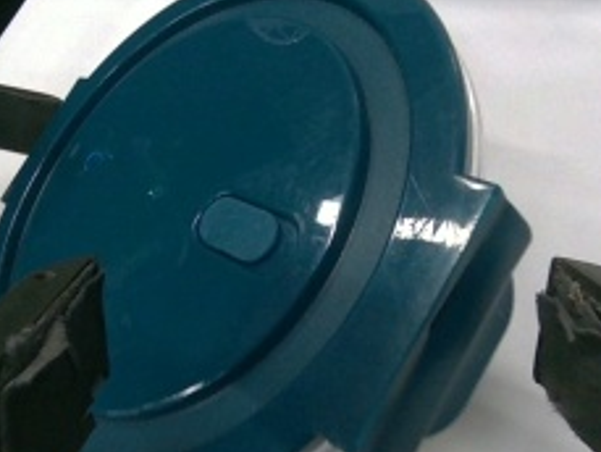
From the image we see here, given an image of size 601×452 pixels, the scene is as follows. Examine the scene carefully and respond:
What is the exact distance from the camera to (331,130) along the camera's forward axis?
0.117m

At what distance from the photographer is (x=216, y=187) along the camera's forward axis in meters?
0.128

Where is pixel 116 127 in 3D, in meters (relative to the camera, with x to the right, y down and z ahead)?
(-0.053, -0.028, 0.162)

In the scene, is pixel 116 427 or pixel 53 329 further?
pixel 116 427

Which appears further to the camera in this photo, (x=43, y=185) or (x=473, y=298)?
(x=43, y=185)

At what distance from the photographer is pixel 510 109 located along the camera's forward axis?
18.0 cm

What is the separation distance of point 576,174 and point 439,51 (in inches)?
2.76

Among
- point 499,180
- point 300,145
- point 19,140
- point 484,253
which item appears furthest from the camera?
point 19,140

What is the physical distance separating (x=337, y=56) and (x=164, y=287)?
6.3 cm

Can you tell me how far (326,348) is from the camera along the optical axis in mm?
97

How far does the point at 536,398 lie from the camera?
140 millimetres

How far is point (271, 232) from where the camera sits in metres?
0.112

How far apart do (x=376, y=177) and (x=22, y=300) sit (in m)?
0.064

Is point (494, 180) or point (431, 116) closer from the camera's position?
point (431, 116)

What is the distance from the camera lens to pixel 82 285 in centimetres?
8.6

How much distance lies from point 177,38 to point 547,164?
0.366ft

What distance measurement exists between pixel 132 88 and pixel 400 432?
0.124 m

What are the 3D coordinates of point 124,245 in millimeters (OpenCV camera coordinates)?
(-43, 5, 138)

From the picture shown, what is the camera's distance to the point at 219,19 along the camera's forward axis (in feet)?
0.519

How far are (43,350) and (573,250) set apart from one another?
0.131m

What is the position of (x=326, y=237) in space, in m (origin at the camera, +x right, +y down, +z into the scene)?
(0.005, 0.002, 0.105)

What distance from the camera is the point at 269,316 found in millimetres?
104

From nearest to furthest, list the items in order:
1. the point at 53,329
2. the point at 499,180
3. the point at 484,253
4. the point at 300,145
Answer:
the point at 53,329 → the point at 484,253 → the point at 300,145 → the point at 499,180
